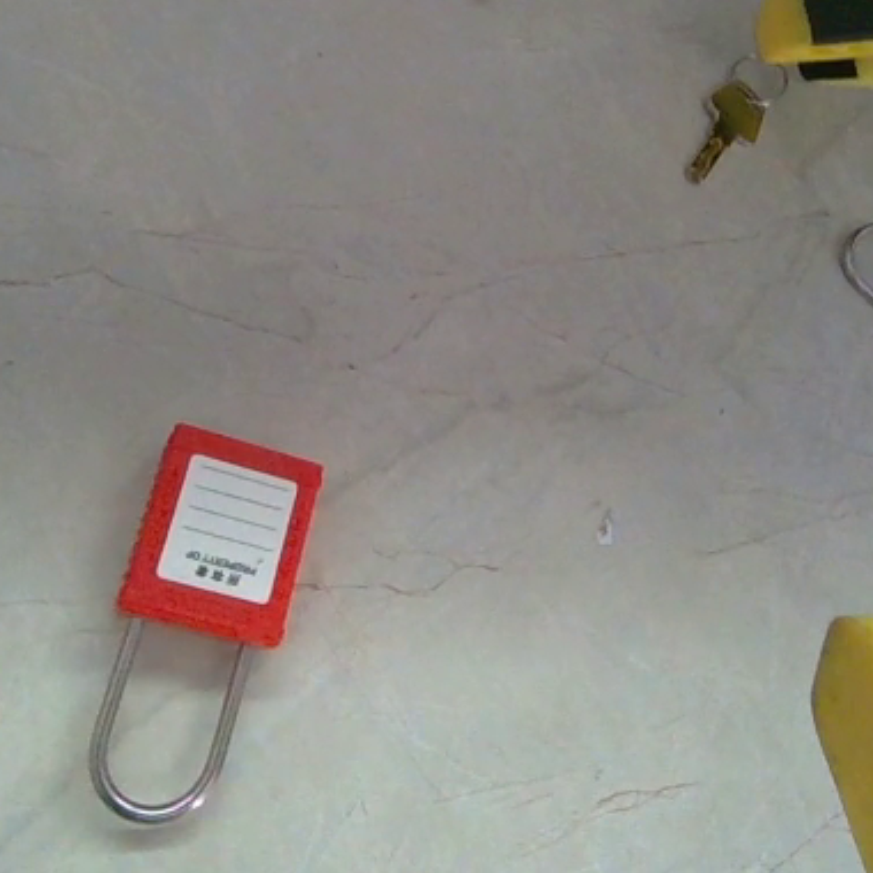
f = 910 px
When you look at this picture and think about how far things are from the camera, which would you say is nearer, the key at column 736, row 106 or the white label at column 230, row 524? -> the white label
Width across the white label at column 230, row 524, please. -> 2.6 cm
